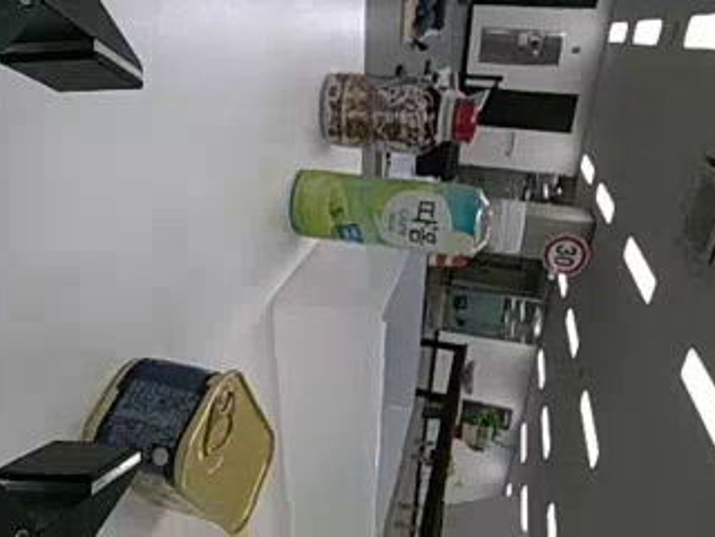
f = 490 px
1. Tell me if the spot at (474, 477) is farther away than the spot at (291, 446). True or false?
true
2. Tell me if the spot at (72, 162) is farther away than the spot at (680, 424). True or false?
false
3. Tell me if the spot at (396, 271) is farther away than the spot at (666, 504). True or false?
false
4. please estimate depth for the spot at (711, 309)
(Unit: m) Leave out the unit.
3.73
5. What's the as-the-crow-flies distance from the spot at (396, 271) to the spot at (711, 309)? (Unit: m) Leave out the unit.
4.35
6. Work out how far the spot at (666, 504) is from the spot at (474, 477). (Unit: m) Leave out the unit.
5.97
